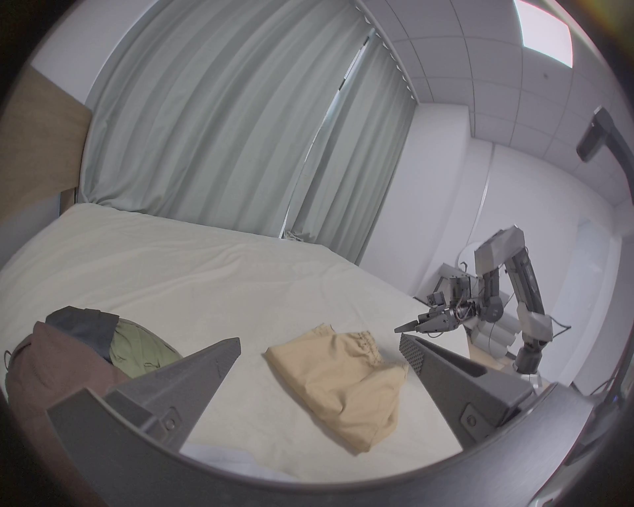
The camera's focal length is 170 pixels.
Operator: Which is further into the scene, pixel [350, 243] or pixel [335, 327]? Format: JSON
Robot: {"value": "pixel [350, 243]"}
Operator: How much depth separates pixel [298, 324] from pixel [326, 267]? (Unit: inches) Format: JSON
Robot: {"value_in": 25.6}
Operator: depth of pixel [177, 220]
(Unit: inches) Format: JSON
Robot: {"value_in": 32.9}
Operator: Tell me the distance between pixel [177, 220] and pixel [350, 243]. (Unit: inches) Format: JSON
Robot: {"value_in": 68.5}
